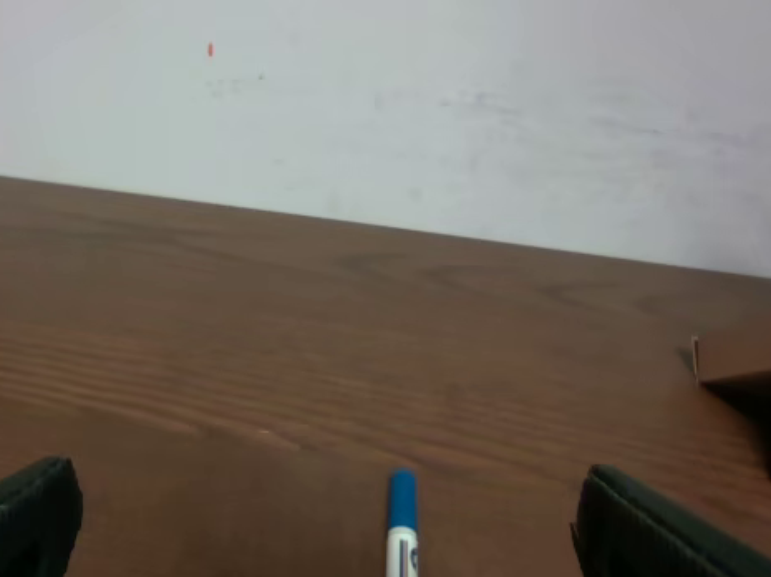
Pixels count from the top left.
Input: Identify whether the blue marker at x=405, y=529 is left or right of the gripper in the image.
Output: Right.
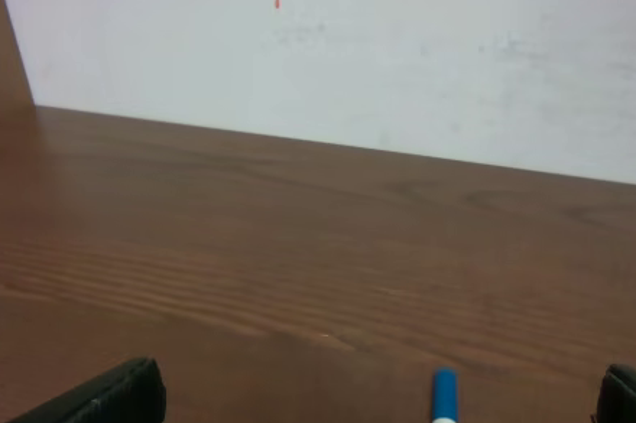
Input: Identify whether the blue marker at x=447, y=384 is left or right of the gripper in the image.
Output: Right.
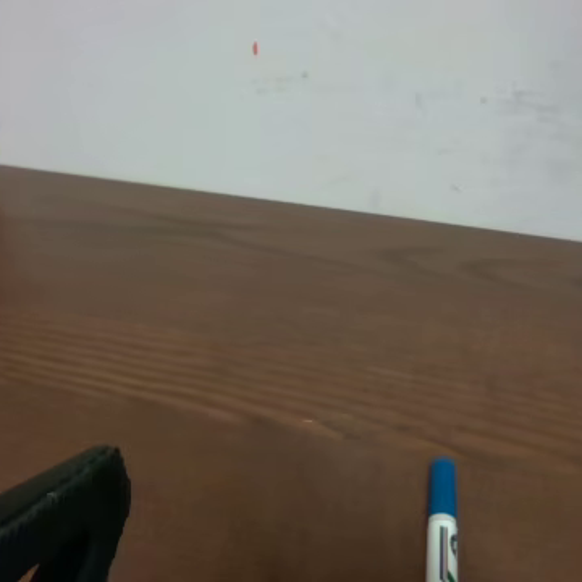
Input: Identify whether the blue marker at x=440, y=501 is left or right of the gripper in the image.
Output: Right.
